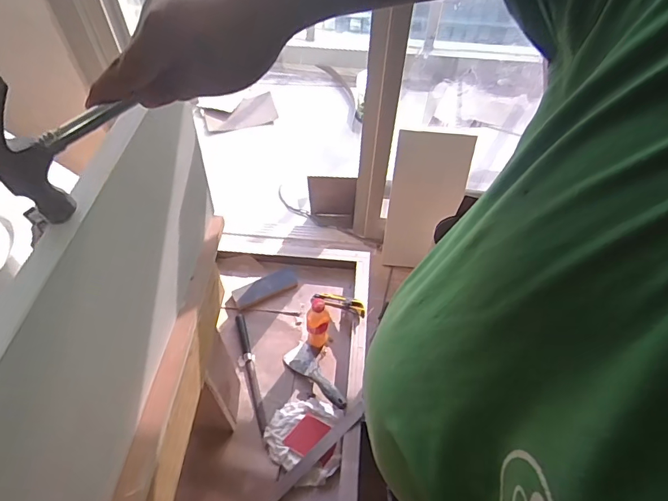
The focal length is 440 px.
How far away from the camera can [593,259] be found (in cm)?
20.6

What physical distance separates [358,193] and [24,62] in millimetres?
1093

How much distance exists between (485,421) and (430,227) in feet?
4.684

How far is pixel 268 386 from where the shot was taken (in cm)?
104.4

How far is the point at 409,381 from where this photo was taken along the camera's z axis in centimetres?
33.7

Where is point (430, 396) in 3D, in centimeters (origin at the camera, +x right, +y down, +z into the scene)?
(6.8, 10.4, 31.2)

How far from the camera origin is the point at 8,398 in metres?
0.419

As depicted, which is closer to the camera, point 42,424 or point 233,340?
point 42,424

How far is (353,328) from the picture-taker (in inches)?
43.43

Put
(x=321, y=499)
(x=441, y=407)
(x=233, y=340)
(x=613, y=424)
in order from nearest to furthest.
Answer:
(x=613, y=424), (x=441, y=407), (x=321, y=499), (x=233, y=340)

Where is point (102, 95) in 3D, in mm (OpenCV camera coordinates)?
(-159, -107, 304)

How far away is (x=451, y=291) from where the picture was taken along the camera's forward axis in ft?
0.991

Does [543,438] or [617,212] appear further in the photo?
[543,438]

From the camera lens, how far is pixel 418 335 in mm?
333

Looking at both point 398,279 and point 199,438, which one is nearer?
point 199,438

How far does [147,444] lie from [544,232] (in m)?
0.450

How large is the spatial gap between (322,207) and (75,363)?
1418 mm

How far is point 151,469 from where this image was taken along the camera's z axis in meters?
0.463

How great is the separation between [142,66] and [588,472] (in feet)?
1.104

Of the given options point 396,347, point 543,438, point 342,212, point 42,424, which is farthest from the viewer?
point 342,212

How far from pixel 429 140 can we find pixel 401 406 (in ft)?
3.890

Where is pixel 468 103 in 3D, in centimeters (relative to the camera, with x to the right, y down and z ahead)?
(39.5, -43.0, 129.2)

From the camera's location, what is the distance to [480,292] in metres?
0.271
